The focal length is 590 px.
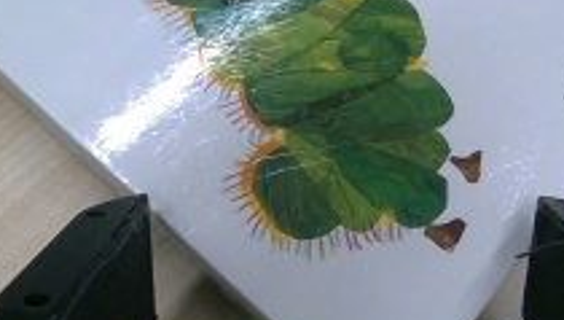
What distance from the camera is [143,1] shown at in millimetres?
122

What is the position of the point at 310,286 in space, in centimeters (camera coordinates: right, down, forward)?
(0.5, 2.2, 10.0)

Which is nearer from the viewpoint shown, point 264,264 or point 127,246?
point 127,246

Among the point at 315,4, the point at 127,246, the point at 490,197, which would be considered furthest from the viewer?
the point at 315,4

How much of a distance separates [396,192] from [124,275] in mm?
52

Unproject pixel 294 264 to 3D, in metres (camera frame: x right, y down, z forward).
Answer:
(0.002, 0.019, 0.102)

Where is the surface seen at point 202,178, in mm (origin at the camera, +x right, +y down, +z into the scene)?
(-14, 4, 107)

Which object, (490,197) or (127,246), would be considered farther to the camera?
(490,197)

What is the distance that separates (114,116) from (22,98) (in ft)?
0.070

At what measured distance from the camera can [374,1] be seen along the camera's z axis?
0.124 metres

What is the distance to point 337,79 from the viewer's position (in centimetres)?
11.6

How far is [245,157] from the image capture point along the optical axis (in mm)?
109

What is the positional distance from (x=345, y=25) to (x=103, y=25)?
4.9 centimetres

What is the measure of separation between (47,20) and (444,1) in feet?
0.268

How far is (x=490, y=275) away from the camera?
0.090 meters

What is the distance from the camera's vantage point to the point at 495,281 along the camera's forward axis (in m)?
0.090

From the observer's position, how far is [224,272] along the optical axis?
0.101 metres

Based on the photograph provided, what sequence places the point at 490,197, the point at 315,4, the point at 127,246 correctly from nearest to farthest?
the point at 127,246 < the point at 490,197 < the point at 315,4

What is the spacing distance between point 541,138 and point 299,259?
0.053 metres

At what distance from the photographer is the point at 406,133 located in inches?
4.42

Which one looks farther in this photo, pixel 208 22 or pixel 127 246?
pixel 208 22

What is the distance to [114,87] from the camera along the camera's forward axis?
114 millimetres

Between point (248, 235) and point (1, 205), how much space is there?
55mm
